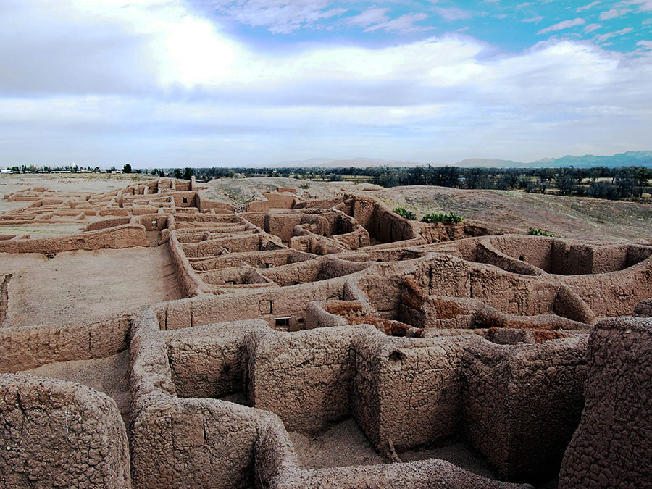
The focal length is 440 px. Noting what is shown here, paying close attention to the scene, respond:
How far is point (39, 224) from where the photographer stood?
17.0 m

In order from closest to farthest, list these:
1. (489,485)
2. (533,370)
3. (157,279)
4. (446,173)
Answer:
(489,485), (533,370), (157,279), (446,173)

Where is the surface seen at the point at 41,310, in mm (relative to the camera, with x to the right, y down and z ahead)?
(-5702, 1322, 8891)

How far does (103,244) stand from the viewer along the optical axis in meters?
14.3

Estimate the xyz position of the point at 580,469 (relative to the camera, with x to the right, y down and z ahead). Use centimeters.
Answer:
(225, 199, 392)

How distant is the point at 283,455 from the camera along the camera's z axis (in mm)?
4117

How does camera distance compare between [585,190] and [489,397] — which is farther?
[585,190]

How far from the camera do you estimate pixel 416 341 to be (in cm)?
546

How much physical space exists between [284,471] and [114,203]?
21.2m

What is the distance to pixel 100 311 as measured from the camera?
350 inches

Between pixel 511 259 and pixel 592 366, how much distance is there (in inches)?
311

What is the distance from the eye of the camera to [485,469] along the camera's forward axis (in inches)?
203

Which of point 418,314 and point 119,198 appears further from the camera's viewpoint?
point 119,198

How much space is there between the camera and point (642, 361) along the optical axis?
356 cm

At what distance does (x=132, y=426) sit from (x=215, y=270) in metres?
6.41

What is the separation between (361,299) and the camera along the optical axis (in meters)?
8.05

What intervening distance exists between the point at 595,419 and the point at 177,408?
152 inches

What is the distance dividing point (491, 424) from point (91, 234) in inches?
520

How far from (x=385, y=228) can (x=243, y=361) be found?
1462cm

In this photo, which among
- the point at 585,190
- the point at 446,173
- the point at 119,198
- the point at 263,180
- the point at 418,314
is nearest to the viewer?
the point at 418,314

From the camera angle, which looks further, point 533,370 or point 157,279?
point 157,279

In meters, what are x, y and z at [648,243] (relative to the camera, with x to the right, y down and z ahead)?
(9.63, -0.04, 13.23)

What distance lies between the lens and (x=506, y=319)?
23.7ft
